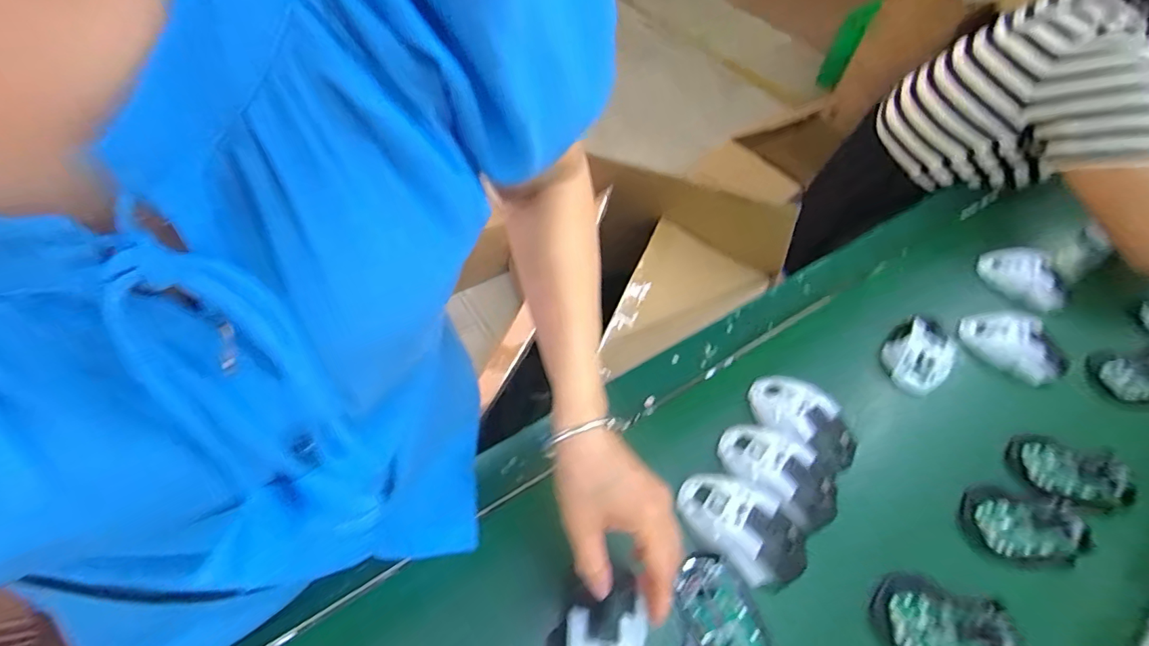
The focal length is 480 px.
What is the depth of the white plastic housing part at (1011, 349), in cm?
58.2
